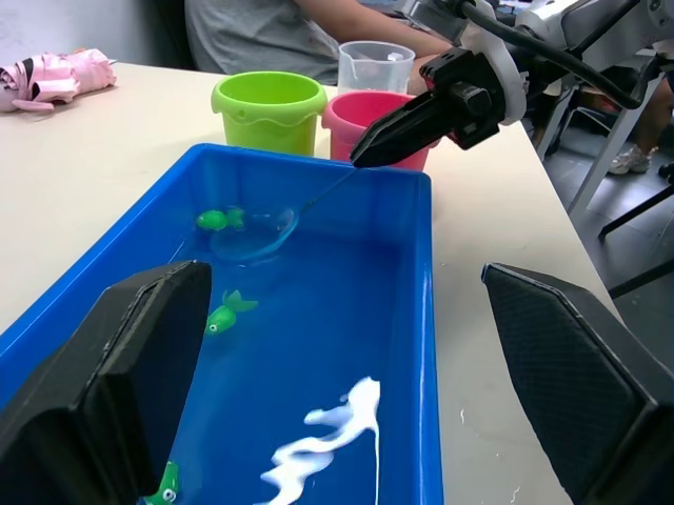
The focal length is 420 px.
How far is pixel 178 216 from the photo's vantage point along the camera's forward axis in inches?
12.38

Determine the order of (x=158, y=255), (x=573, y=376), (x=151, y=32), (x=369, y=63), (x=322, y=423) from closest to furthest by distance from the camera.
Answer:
1. (x=573, y=376)
2. (x=322, y=423)
3. (x=158, y=255)
4. (x=369, y=63)
5. (x=151, y=32)

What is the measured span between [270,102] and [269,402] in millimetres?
372

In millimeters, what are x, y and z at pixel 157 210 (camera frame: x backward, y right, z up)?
(-289, -123, 29)

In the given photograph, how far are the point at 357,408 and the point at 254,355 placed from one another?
7.1 cm

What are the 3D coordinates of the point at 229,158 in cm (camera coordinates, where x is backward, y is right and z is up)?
(-34.1, -8.6, 7.8)

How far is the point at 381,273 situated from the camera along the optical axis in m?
0.33

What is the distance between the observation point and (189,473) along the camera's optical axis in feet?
0.66

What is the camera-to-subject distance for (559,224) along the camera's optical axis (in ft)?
1.43

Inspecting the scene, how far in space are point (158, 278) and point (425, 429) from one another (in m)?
0.12

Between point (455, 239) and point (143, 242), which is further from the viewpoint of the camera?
point (455, 239)

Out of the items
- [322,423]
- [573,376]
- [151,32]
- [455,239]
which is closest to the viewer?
[573,376]

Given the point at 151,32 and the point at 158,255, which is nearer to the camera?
the point at 158,255

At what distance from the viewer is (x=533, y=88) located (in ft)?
0.91

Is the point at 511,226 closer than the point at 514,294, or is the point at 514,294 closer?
the point at 514,294

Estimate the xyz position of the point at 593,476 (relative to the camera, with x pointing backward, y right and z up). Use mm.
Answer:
(-65, 41, -35)

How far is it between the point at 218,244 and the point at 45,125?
0.42 metres

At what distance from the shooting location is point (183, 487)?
0.20 metres

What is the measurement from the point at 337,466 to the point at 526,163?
1.592 feet

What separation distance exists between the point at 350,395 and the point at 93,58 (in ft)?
2.18

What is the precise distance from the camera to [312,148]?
447mm

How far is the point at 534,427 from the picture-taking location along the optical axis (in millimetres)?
80

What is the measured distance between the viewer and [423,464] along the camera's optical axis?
0.490 ft
